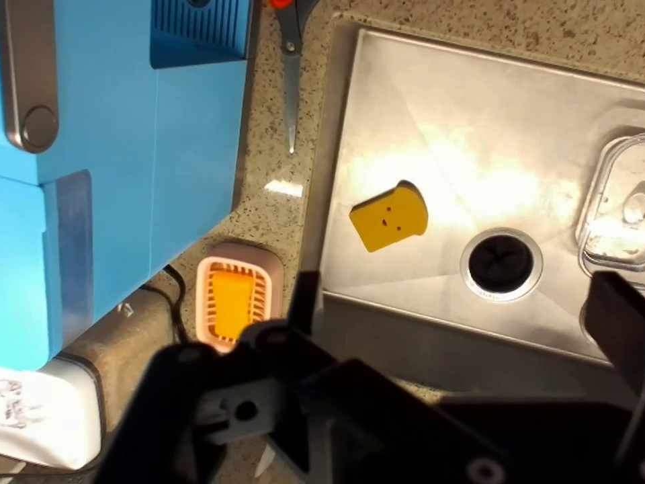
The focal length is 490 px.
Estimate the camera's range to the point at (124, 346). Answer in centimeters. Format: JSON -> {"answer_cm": 57.7}
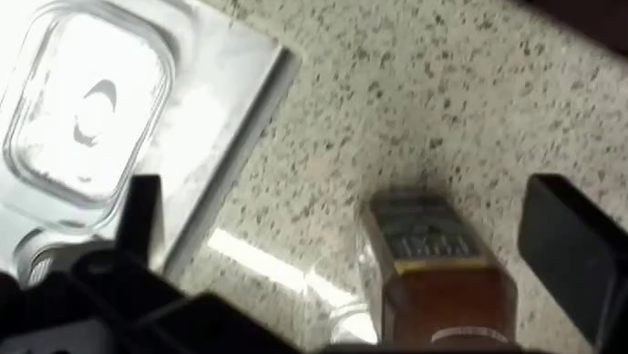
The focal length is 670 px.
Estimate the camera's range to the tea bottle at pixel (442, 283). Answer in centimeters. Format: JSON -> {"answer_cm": 35.6}
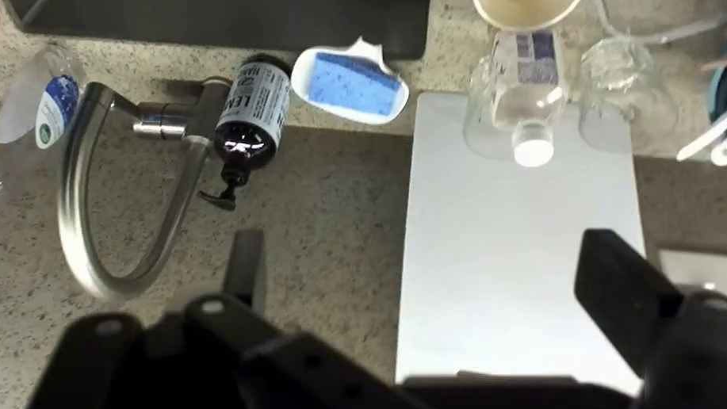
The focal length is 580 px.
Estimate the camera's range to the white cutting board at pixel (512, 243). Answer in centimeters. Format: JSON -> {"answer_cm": 65.9}
